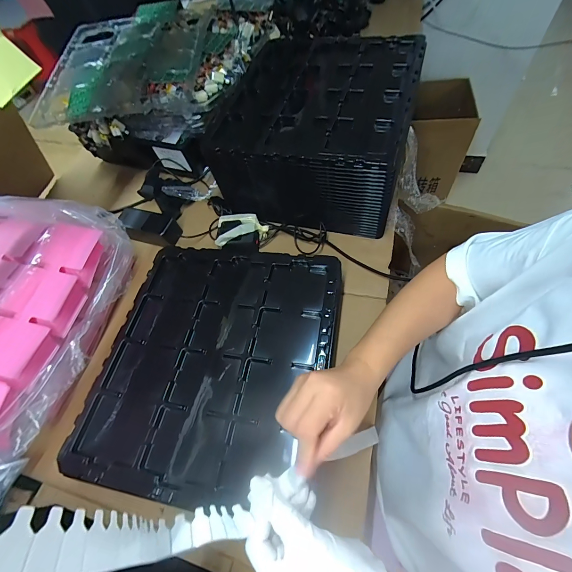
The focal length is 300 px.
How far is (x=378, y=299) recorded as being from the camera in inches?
20.53

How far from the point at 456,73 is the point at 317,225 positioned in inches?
54.07

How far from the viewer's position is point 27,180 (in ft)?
2.359

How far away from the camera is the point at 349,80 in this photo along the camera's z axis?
1.861 feet

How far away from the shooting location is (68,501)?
0.435 meters

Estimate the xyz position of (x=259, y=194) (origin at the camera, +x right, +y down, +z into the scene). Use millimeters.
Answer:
(-51, -179, 583)

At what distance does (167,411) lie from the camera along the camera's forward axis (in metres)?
0.415

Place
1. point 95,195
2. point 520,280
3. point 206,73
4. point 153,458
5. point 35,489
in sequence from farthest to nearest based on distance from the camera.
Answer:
point 95,195 → point 206,73 → point 35,489 → point 153,458 → point 520,280

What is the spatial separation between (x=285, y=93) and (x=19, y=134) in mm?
607

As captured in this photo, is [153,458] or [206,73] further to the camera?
[206,73]

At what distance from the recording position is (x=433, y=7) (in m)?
1.020

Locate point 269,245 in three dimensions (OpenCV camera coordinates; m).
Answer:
(-0.034, -0.085, 0.623)

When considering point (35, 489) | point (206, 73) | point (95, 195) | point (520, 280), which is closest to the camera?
point (520, 280)

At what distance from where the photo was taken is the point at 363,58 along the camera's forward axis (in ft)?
1.862

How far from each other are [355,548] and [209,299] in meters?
0.366

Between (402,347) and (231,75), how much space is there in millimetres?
653

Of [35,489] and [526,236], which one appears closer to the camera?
[526,236]

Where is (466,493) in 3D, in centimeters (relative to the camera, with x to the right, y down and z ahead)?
(16.2, 18.6, 26.7)

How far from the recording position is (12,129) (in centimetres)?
65.9

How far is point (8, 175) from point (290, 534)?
0.901 metres

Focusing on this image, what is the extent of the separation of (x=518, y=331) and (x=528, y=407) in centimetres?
6.5

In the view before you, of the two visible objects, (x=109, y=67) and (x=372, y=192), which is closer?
(x=372, y=192)

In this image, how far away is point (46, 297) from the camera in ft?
1.449
